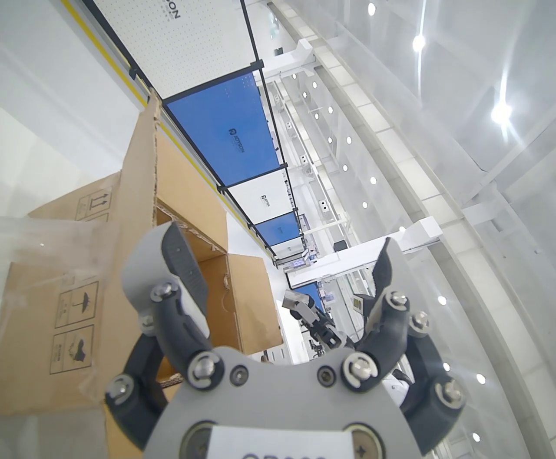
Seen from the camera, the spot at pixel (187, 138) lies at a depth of 2522 mm.
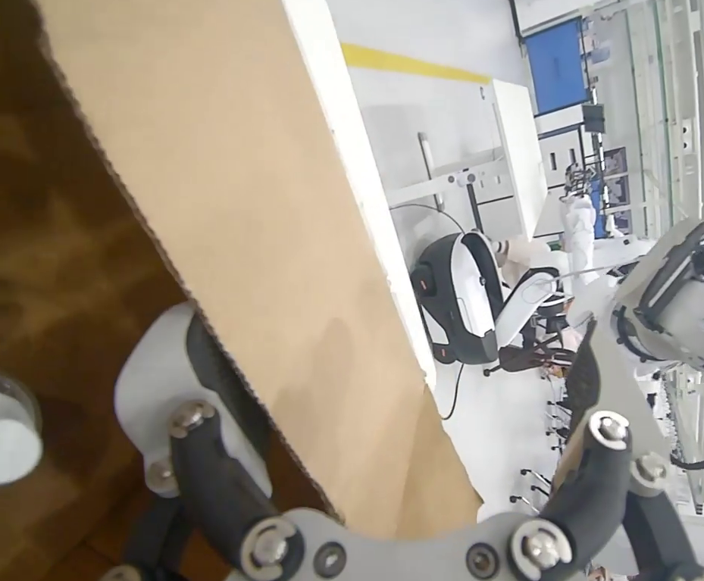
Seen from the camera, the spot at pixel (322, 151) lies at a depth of 177 mm.
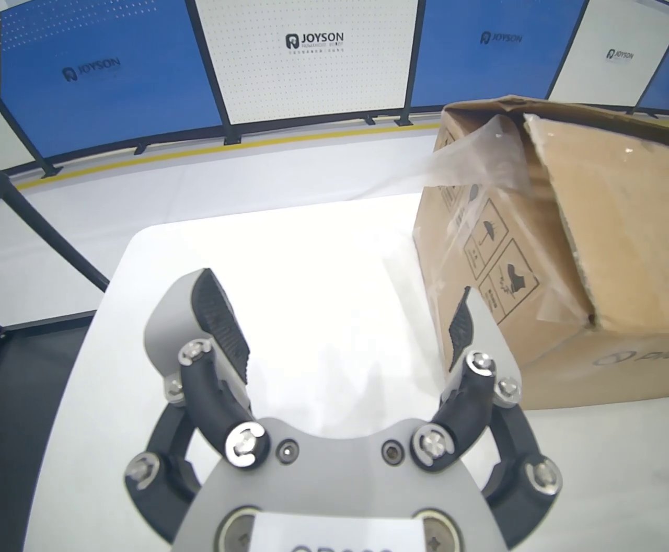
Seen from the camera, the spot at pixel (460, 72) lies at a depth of 2049 mm.
